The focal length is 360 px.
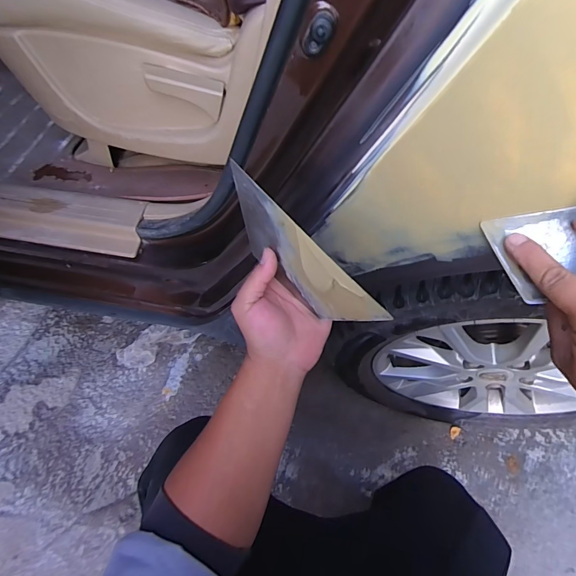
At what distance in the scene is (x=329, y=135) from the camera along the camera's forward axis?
1.045 feet

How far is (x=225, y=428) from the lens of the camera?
13.29 inches

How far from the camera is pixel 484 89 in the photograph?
0.756 ft

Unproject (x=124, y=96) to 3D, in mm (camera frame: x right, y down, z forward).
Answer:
(-256, -299, 561)

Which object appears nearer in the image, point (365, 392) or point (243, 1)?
point (243, 1)

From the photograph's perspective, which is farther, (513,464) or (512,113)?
(513,464)

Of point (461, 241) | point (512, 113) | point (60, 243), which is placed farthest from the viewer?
point (60, 243)

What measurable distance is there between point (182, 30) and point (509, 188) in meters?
0.475

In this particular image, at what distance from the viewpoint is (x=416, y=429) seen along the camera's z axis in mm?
891

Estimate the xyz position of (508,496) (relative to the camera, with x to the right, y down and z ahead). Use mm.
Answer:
(506, 477, 822)

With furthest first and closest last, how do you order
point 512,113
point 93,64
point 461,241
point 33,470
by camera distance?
point 33,470 → point 93,64 → point 461,241 → point 512,113

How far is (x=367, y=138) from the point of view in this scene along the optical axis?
292mm

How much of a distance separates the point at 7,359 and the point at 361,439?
968 mm

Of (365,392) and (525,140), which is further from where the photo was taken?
(365,392)

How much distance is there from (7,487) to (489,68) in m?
1.132

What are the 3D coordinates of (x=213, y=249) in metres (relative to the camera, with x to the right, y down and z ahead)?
(-0.129, -0.067, 0.621)

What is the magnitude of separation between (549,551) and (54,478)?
110.6 centimetres

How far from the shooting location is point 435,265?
1.527 feet

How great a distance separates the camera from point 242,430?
0.338m

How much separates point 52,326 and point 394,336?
38.02 inches

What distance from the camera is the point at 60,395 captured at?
0.916 meters

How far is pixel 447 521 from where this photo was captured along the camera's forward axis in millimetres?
597

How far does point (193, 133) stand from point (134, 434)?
0.710m
